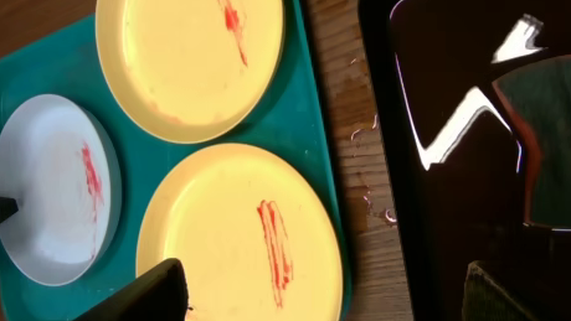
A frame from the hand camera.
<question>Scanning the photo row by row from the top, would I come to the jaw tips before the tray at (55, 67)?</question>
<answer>No.</answer>
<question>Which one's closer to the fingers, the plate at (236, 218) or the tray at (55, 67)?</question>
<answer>The plate.</answer>
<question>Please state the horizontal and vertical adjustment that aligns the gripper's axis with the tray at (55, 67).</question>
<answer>Left: 285 mm and down: 39 mm.</answer>
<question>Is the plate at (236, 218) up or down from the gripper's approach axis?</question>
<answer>Down.</answer>
